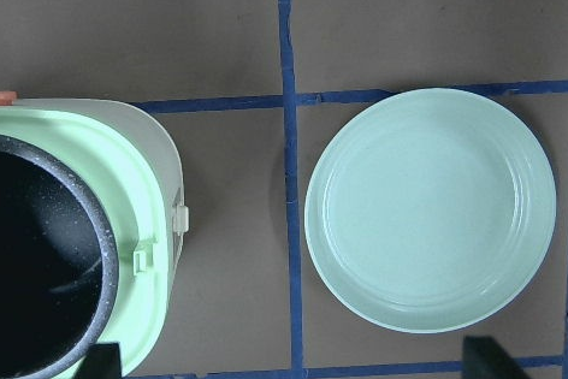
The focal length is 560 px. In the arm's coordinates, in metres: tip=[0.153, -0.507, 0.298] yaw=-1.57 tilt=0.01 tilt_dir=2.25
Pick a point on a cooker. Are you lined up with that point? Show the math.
Cooker: at (4, 244)
Where the gripper would land: (264, 184)
Error right in the picture ≈ -0.188 m
Error up in the picture ≈ -0.031 m
Picture right, in the arm's axes = (cos(yaw), sin(yaw)) = (cos(-1.57), sin(-1.57)) = (0.001, -1.000)
Picture up, in the arm's axes = (-sin(yaw), cos(yaw)) = (1.000, 0.001)
Move = error right × picture right + error up × picture up = -0.188 × (0.001, -1.000) + (-0.031) × (1.000, 0.001) = (-0.031, 0.188) m
Target = tip + move = (0.153, -0.507) + (-0.031, 0.188) = (0.122, -0.319) m
Length of the move = √((-0.031)² + 0.188²) = 0.191 m
Lined up (within 0.02 m)? 0.191 ≥ 0.02, so no
